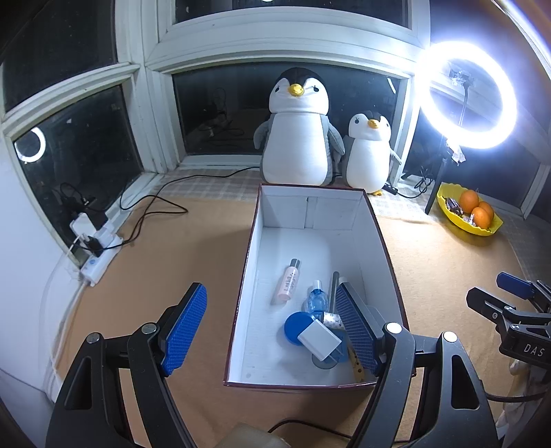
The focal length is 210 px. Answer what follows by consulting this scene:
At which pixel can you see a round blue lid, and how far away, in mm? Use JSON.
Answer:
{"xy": [296, 327], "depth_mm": 266}

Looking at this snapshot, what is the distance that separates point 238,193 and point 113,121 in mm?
422

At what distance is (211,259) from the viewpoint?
0.372 m

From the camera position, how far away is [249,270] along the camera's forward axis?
0.282 meters

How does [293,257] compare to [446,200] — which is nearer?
[293,257]

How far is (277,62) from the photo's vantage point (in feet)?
1.355

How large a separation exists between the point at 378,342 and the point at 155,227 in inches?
19.03

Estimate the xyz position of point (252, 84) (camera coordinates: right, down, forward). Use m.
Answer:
(-0.051, -0.385, 0.466)

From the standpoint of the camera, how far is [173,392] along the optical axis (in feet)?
0.666

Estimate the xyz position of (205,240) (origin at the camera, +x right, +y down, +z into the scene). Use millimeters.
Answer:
(-131, 22, 406)

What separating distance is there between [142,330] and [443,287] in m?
0.465

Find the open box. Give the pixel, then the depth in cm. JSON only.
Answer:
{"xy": [241, 296], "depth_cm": 22.1}

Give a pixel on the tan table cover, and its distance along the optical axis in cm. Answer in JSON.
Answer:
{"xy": [172, 248], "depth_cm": 39.0}

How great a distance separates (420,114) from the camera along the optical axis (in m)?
0.399

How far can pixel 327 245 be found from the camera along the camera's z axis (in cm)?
39.3

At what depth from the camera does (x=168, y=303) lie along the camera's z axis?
0.305m

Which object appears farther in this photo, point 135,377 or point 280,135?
point 280,135

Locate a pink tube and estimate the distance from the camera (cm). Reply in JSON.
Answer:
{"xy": [288, 281], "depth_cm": 31.7}

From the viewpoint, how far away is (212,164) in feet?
2.056

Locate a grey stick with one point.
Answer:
(333, 289)

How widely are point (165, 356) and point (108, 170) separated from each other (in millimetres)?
583

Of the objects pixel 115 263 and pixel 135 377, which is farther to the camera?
pixel 115 263

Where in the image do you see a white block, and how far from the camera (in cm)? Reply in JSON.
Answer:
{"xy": [319, 339], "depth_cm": 23.4}
